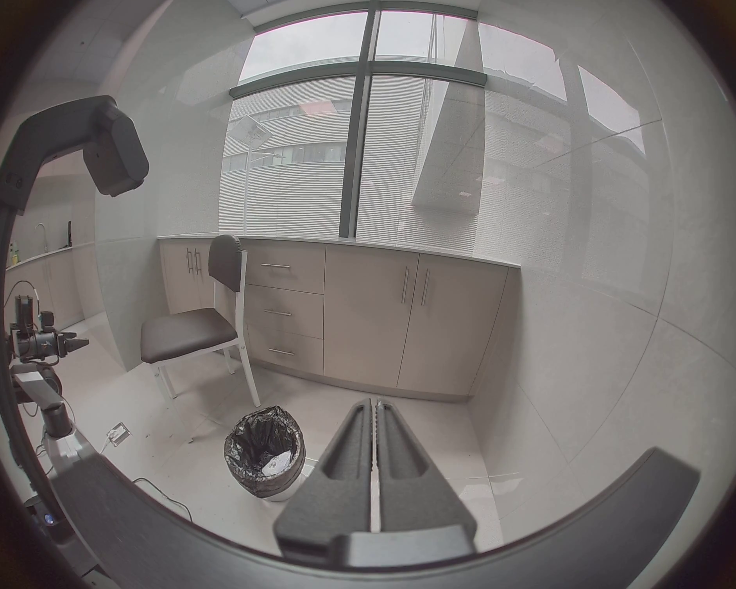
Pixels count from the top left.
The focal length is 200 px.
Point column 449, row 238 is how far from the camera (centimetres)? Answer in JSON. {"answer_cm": 122.5}
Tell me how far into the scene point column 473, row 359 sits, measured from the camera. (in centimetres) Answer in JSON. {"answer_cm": 84.7}
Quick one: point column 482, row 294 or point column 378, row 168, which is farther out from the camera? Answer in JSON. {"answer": "point column 378, row 168"}
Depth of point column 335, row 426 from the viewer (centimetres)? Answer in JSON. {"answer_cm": 82.5}
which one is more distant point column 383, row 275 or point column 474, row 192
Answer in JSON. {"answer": "point column 474, row 192"}
